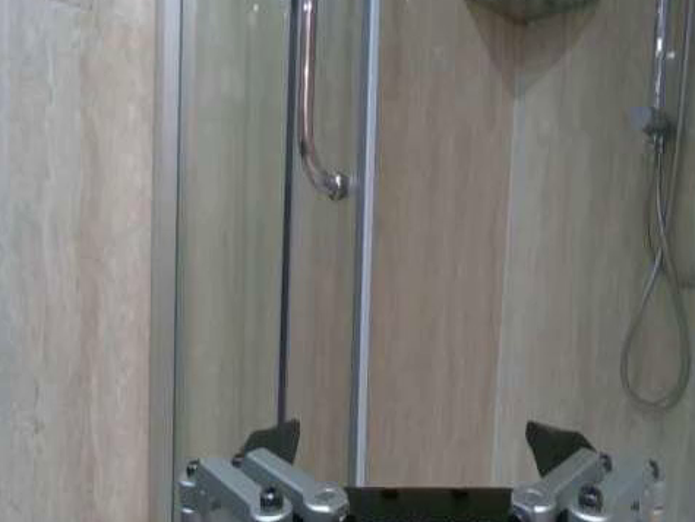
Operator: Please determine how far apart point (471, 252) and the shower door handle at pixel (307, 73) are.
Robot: about 84.1cm
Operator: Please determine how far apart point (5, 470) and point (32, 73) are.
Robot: about 40.1cm
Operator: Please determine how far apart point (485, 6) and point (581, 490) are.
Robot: about 116.1cm
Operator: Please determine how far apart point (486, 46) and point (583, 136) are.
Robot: about 28.9cm
